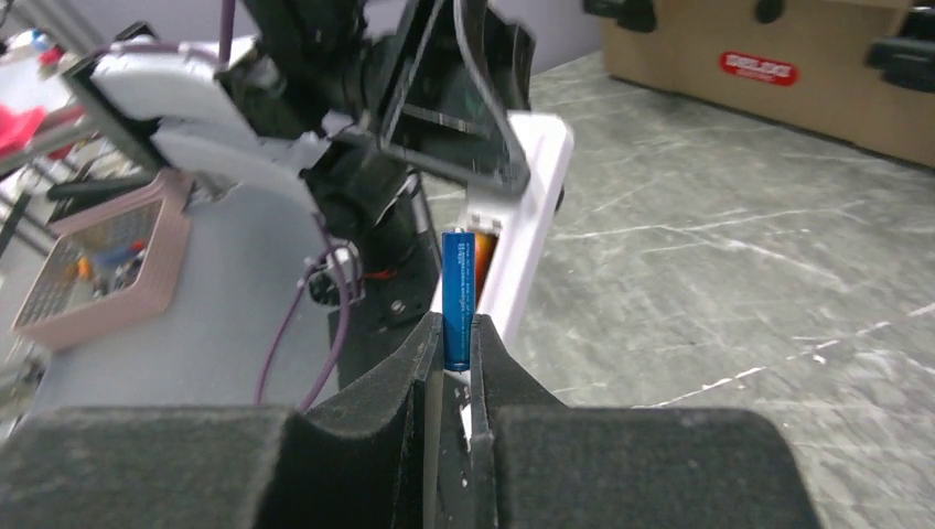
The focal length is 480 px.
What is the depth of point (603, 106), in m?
0.611
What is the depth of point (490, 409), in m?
0.075
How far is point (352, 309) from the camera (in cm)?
50.1
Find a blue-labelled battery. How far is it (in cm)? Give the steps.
Pixel: (459, 298)
Opposite edges: (457, 231), (460, 371)
Size in the image = sqrt((460 - 457)**2 + (371 - 231)**2) = 140 px
Actual size ~ 4.1 cm
Distance = focal length * actual size / size in the image = 480 * 4.1 / 140 = 14.1 cm
